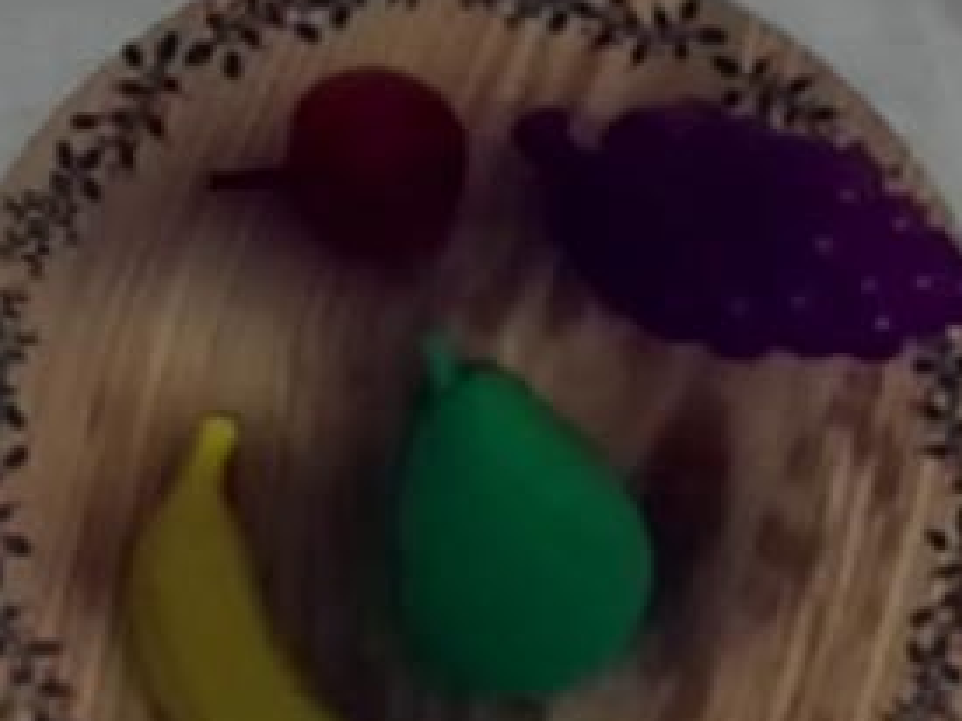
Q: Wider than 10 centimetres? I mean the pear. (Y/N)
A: N
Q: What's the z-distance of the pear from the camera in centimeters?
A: 30.9 centimetres
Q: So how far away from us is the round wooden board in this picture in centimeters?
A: 33.8 centimetres
